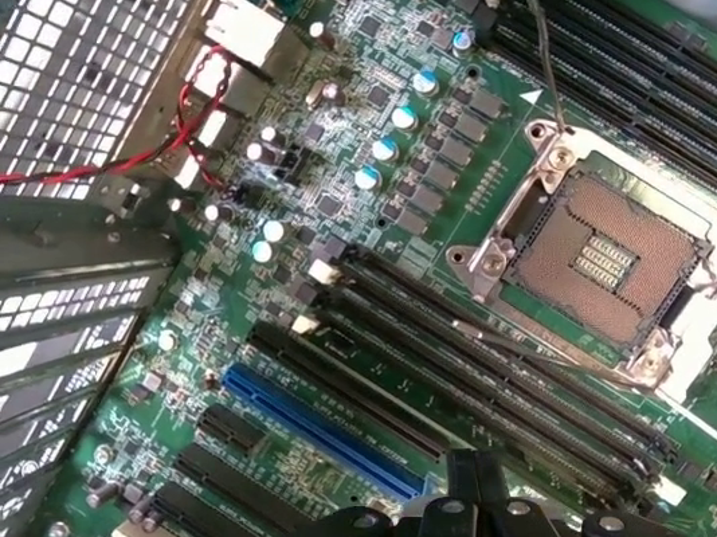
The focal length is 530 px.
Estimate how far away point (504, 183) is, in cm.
20.2
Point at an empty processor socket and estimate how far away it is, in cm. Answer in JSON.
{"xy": [599, 258], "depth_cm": 20.0}
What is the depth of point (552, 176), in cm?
19.8
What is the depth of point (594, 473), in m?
0.20
